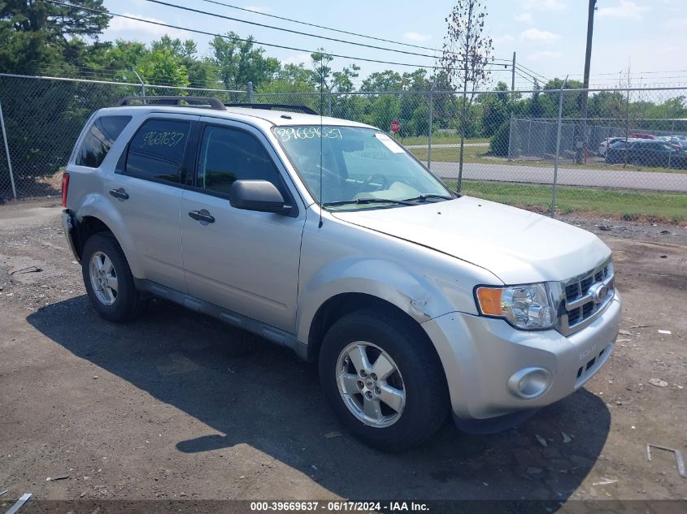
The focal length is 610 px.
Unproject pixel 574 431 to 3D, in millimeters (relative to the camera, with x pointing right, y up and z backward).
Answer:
(1493, -1130, -3949)

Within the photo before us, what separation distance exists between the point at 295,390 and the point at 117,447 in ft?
4.27

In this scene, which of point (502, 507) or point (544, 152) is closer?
point (502, 507)

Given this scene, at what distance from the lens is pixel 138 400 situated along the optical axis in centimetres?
426

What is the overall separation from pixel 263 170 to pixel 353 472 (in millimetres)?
2120

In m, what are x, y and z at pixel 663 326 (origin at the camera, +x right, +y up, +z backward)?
(3.02, -0.66, -5.78)

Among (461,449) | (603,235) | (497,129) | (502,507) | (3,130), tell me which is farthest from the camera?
(497,129)

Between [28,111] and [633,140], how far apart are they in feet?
53.4

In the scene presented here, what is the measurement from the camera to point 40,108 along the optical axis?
13438mm

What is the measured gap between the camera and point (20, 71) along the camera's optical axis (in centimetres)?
1357

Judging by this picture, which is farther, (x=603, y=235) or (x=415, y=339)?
(x=603, y=235)

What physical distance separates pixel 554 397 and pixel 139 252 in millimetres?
3534

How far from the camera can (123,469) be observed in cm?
343

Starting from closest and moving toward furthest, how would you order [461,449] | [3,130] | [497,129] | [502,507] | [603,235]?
[502,507], [461,449], [603,235], [3,130], [497,129]

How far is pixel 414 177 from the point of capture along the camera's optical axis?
4898 millimetres

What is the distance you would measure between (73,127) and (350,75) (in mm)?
9143

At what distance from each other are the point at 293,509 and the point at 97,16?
77.2 ft

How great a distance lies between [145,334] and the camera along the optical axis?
5477 mm

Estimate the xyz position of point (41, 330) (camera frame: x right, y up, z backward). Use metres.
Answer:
(-2.75, -0.67, -5.56)

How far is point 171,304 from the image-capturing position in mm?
6242

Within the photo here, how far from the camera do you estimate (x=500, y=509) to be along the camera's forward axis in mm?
3131

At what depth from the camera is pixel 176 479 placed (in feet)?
11.0

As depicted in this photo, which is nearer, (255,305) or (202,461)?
(202,461)
